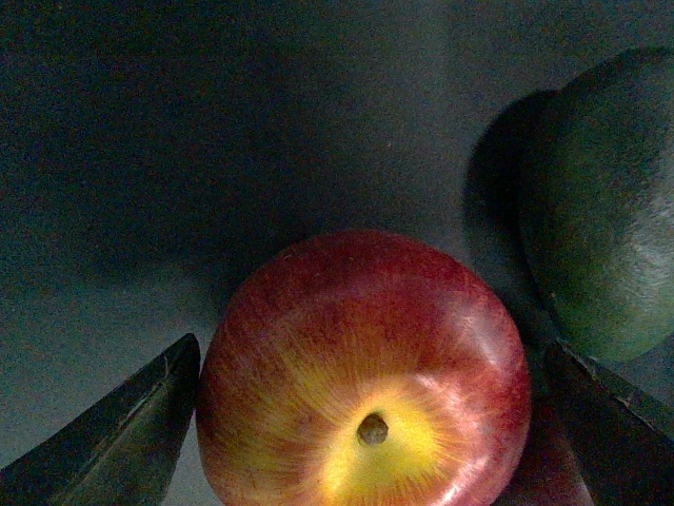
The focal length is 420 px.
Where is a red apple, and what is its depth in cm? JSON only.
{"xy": [364, 369], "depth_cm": 7.1}
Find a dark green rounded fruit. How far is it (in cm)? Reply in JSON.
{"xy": [606, 212], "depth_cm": 10.8}
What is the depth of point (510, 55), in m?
0.134
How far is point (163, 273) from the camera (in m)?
0.122
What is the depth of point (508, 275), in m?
0.143
